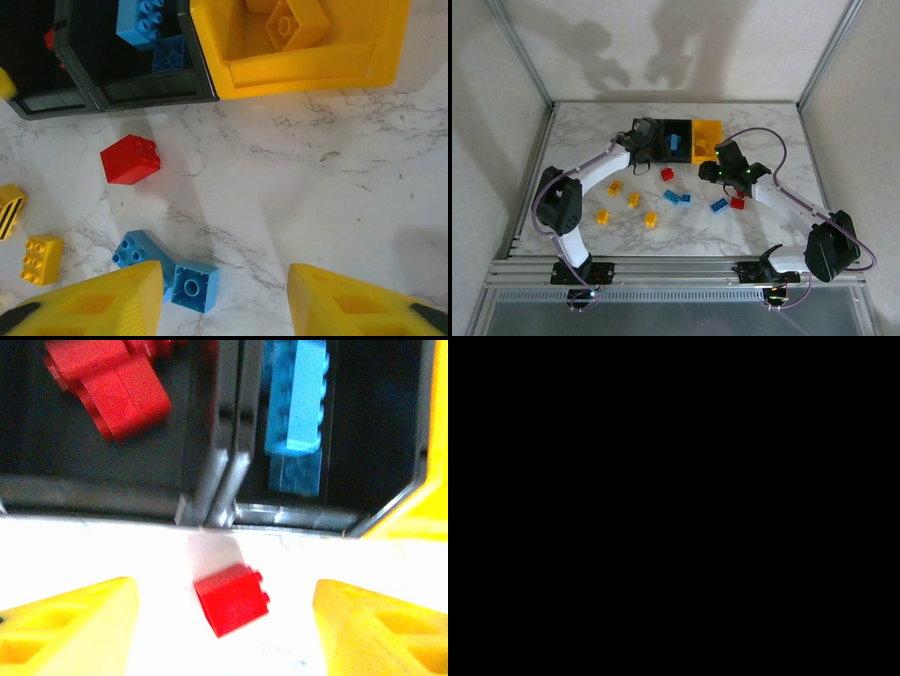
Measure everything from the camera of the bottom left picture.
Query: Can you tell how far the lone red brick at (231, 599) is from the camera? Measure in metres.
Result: 0.175 m
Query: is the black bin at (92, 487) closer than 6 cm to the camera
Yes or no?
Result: no
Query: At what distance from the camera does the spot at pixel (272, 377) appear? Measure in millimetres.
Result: 186 mm
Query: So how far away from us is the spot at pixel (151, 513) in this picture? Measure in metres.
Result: 0.157 m
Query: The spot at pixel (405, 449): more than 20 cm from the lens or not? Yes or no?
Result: no
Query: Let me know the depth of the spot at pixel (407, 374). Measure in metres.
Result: 0.165 m
